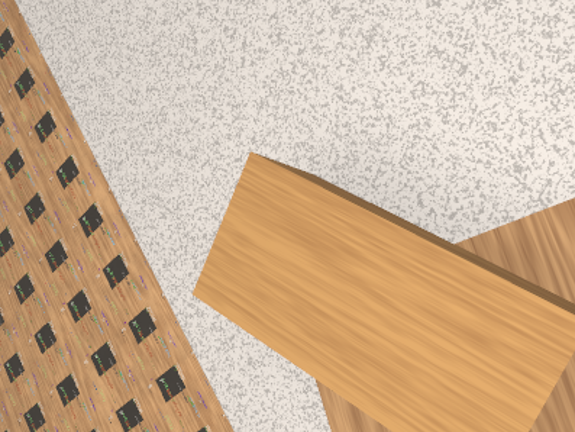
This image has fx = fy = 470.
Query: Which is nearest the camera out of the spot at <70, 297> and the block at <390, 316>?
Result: the block at <390, 316>
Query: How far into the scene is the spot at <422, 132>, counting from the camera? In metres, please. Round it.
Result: 0.17 metres
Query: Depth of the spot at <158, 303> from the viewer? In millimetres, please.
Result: 1481 millimetres
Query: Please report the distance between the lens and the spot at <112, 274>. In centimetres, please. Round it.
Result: 159 centimetres
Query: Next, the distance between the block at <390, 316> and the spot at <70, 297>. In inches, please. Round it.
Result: 69 inches
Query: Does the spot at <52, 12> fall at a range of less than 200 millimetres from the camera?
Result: no
